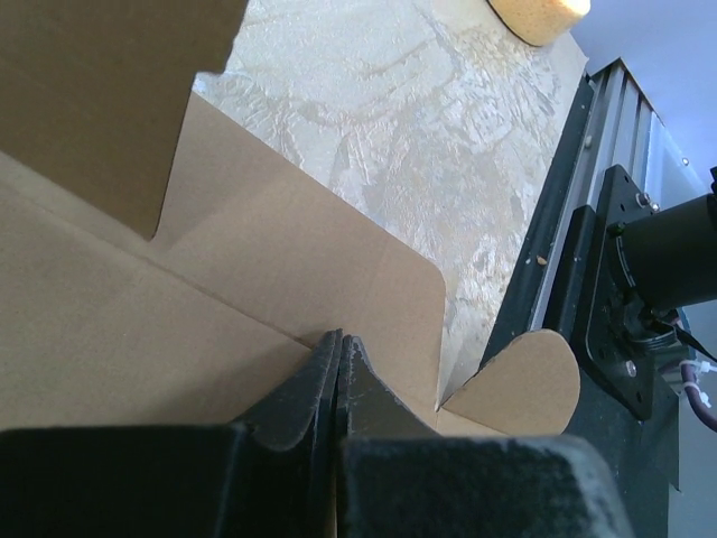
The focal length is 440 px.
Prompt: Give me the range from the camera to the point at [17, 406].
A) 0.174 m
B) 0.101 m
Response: B

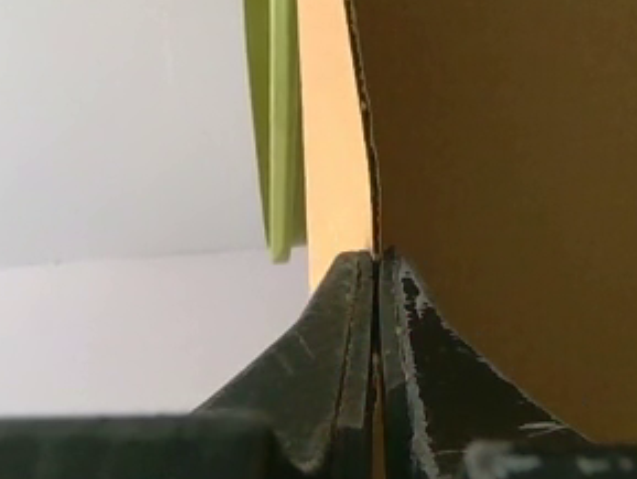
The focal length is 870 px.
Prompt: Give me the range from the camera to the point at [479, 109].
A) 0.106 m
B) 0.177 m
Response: B

